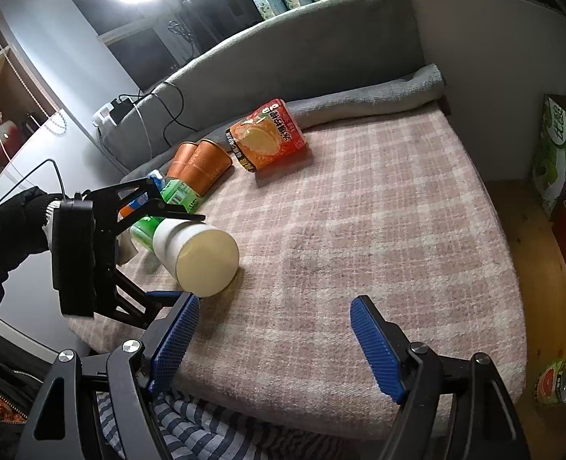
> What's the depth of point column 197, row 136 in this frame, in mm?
500 millimetres
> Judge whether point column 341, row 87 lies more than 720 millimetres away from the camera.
Nope
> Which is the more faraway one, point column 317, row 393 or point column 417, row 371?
Point column 317, row 393
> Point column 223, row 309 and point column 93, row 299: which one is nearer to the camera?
Point column 93, row 299
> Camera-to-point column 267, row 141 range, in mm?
320 millimetres
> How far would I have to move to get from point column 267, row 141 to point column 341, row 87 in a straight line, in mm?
185 millimetres
